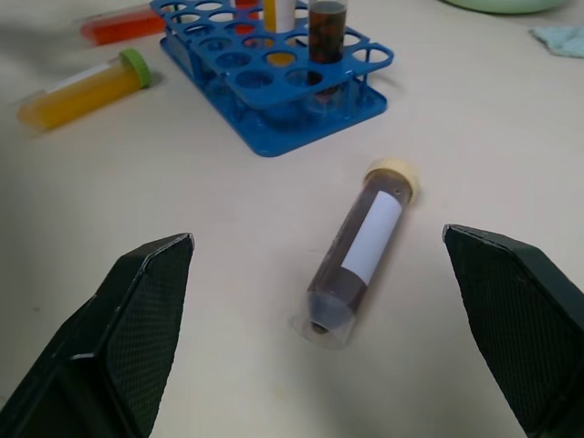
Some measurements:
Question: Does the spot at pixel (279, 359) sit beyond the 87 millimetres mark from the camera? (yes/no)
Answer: Yes.

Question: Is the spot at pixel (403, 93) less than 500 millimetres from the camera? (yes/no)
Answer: Yes.

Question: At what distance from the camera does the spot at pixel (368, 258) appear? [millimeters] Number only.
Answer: 179

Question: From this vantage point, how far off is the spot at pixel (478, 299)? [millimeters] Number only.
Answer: 83

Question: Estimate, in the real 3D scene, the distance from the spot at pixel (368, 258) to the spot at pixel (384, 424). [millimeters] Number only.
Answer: 72

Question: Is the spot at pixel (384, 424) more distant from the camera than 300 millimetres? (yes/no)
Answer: No.

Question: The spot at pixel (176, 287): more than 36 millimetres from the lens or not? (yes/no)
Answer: Yes.

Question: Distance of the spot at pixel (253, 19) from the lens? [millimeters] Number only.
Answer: 341

